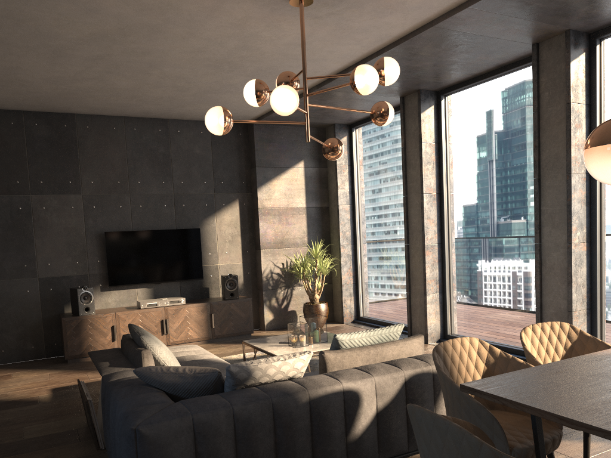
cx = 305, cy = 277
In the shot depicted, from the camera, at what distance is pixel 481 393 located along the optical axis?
79.2 inches

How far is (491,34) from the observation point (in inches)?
176

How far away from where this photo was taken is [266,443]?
2647 mm

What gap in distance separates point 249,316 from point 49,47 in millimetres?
4059

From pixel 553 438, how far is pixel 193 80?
15.7 feet

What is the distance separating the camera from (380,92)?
242 inches

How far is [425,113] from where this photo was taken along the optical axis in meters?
6.17

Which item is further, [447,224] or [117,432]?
[447,224]

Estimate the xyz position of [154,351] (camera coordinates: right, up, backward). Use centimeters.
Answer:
(-104, -51, -362)

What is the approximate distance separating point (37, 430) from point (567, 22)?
17.4ft

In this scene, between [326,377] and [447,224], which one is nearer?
[326,377]

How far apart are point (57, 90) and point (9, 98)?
0.66 metres

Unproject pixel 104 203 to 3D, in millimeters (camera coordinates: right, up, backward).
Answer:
(-2613, 966, -6858)

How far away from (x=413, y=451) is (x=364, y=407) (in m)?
0.51

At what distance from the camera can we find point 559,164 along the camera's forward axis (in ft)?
15.3

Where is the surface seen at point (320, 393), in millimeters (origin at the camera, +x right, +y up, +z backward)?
(81, -622, -2808)

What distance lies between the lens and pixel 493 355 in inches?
106

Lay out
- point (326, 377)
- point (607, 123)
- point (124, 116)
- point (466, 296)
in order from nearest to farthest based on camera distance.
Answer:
1. point (607, 123)
2. point (326, 377)
3. point (466, 296)
4. point (124, 116)

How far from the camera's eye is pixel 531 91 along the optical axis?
5.16 m

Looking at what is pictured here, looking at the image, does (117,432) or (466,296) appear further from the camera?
(466,296)

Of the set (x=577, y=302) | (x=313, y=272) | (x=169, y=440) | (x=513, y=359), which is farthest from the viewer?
(x=313, y=272)

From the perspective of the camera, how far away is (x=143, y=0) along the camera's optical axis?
3.64 m

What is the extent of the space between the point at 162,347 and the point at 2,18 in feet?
8.69
